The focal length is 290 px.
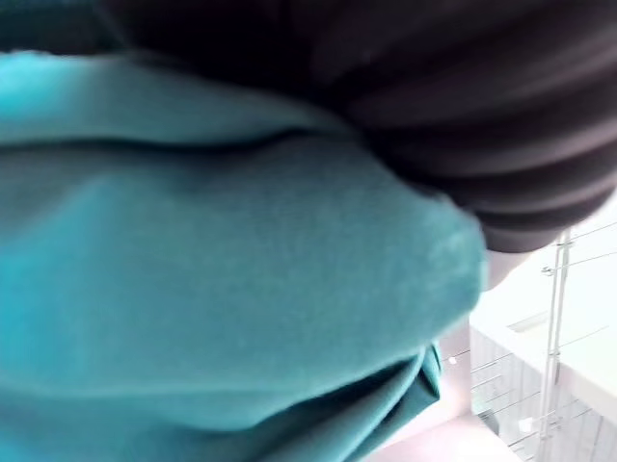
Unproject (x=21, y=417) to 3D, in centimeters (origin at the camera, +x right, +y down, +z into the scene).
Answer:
(-7.3, 4.4, 7.1)

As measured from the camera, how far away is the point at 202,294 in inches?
2.48

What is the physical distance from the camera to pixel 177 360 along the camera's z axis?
0.066 meters

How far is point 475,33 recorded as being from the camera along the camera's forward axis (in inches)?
1.66

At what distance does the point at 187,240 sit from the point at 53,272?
2.8 cm

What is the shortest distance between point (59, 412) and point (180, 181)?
0.067 metres

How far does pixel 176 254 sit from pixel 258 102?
0.119ft

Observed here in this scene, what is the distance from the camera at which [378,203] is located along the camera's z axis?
6.4 centimetres

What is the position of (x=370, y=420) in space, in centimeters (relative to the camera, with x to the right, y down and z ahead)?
(1.6, 5.1, 8.3)

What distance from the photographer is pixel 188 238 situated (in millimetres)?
61

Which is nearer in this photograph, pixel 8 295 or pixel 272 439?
pixel 8 295

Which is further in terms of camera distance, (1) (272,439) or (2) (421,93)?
(1) (272,439)

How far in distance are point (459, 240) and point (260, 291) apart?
0.155 ft

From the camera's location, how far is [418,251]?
6.5 centimetres

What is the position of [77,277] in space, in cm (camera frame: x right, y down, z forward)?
(-5.0, 0.8, 6.1)

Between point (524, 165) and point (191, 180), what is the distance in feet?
0.227

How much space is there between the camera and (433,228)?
0.065 meters

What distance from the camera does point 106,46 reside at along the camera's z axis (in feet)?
0.309

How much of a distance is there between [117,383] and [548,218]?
0.111 meters

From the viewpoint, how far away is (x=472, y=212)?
0.072 metres

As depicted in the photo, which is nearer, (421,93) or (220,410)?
(421,93)
